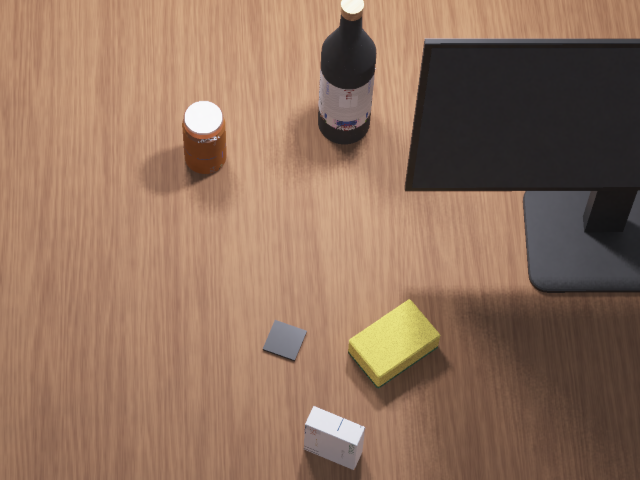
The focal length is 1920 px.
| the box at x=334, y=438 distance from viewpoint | 2.47 m |
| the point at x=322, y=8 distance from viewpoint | 2.88 m |
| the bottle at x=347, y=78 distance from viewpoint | 2.61 m |
